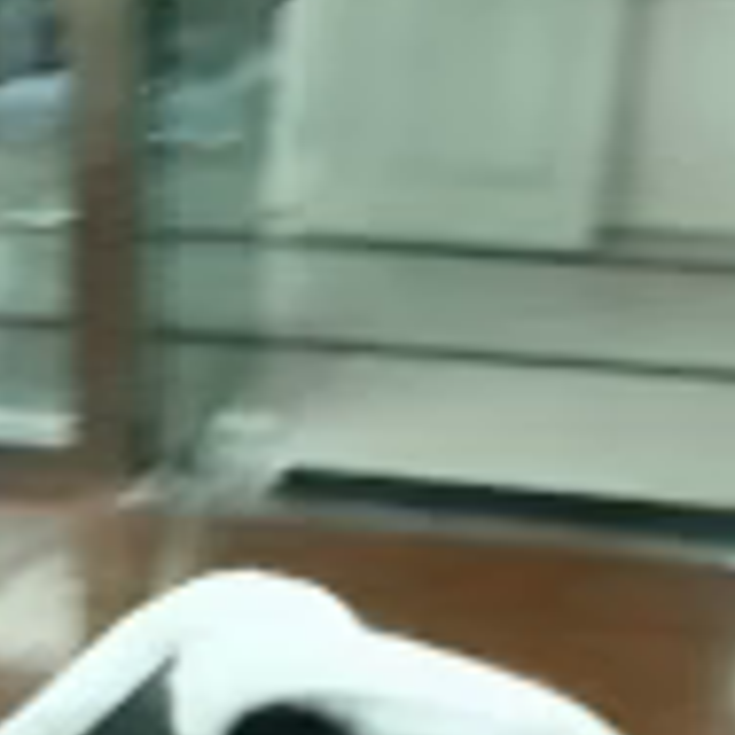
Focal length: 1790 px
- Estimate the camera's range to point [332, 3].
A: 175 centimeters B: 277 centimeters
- A
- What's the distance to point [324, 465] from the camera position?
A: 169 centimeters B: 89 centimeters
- A
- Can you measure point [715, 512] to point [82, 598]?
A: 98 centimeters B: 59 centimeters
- B
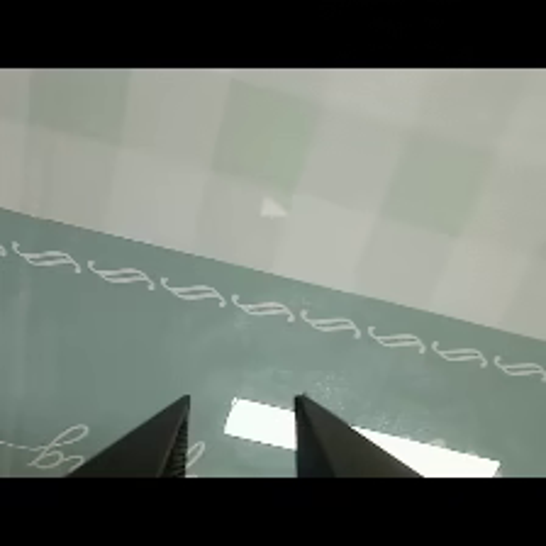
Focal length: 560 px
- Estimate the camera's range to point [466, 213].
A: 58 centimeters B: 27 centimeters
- B
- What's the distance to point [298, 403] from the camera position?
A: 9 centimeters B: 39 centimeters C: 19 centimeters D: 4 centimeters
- C
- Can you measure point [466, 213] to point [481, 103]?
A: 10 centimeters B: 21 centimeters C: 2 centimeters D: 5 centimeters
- D
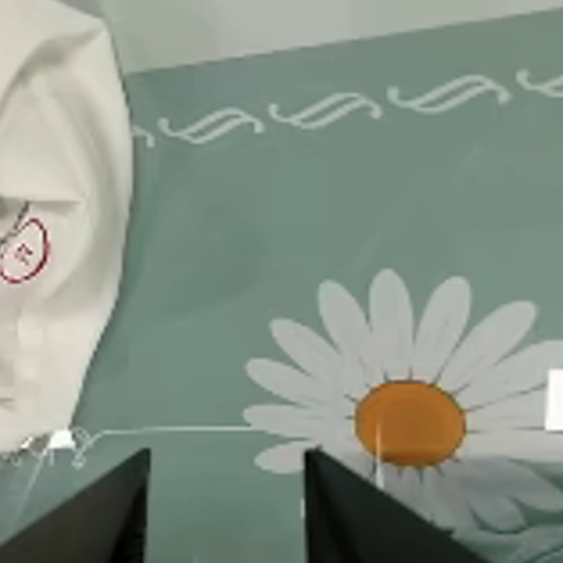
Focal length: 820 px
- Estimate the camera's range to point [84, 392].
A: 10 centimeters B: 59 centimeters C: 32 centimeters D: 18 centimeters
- C
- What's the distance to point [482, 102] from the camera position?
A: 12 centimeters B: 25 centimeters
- B
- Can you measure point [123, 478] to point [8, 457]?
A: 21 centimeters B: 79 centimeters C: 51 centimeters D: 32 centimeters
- A
